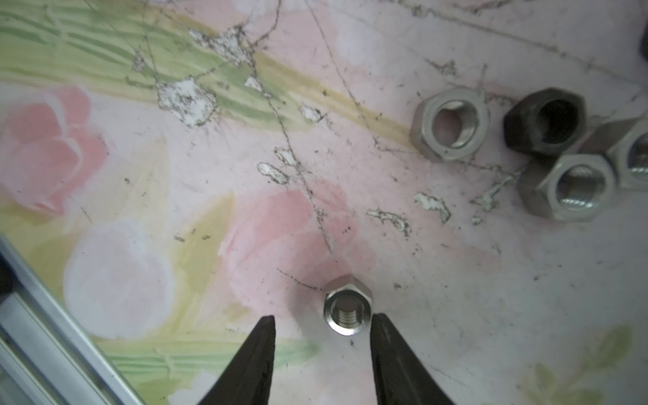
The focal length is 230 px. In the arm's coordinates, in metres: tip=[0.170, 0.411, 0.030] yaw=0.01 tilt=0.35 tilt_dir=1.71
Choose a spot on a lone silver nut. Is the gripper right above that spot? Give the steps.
Lone silver nut: at (347, 304)
Where the gripper would land: (322, 319)
Gap right in the image ≈ 0.011 m
Gap up in the image ≈ 0.005 m
Image right, in the arm's axes = (cos(yaw), sin(yaw)) = (cos(0.01), sin(0.01)) = (1.000, 0.010)
Image up, in the arm's axes = (-sin(yaw), cos(yaw)) = (-0.010, 1.000)
Move = gap right × image right + gap up × image up = 0.011 × (1.000, 0.010) + 0.005 × (-0.010, 1.000) = (0.011, 0.005) m
Target = tip + move = (0.170, 0.411) + (0.011, 0.005) = (0.181, 0.416) m
Length of the move = √(0.011² + 0.005²) = 0.012 m
Lined up (within 0.02 m)? 0.012 < 0.02, so yes
